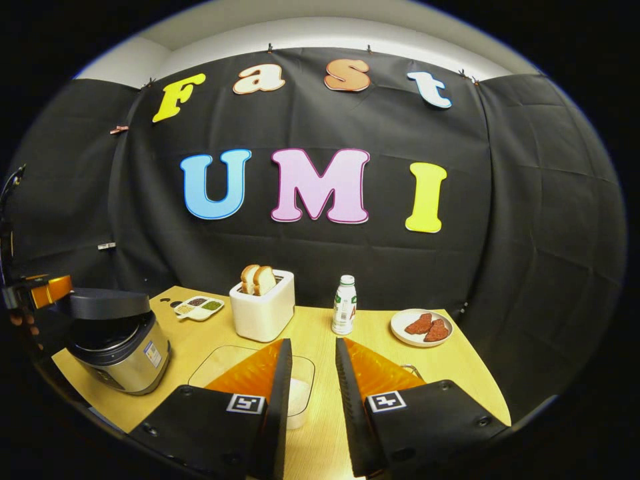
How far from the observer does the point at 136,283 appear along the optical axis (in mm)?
720

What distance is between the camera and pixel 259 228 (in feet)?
2.591

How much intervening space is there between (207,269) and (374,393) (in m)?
0.901

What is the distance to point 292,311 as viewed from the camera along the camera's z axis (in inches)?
25.88

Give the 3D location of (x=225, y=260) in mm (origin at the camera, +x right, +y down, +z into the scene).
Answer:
(-388, 93, 809)

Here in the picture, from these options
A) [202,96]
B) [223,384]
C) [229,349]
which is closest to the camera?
[223,384]

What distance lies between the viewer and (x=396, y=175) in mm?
756

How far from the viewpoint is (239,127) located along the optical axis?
0.714 meters

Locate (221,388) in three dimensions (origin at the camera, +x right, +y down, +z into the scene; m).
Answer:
(-0.046, 0.081, 0.070)

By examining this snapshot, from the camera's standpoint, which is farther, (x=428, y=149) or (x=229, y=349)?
(x=428, y=149)

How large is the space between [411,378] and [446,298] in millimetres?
955

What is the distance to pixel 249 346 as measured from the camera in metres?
0.484

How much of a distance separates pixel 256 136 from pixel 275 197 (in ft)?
0.978

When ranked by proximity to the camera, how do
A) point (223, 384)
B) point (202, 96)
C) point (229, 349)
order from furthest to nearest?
1. point (202, 96)
2. point (229, 349)
3. point (223, 384)

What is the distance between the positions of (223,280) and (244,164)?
21.53 inches

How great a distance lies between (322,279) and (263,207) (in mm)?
385

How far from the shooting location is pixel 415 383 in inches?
2.85

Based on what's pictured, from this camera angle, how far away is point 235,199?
2.506 feet

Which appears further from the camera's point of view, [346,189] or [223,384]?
[346,189]

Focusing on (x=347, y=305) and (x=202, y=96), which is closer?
(x=347, y=305)

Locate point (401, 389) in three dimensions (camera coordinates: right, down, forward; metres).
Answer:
(0.039, 0.077, 0.070)

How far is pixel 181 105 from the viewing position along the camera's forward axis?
2.066ft

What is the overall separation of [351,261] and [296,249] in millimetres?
215
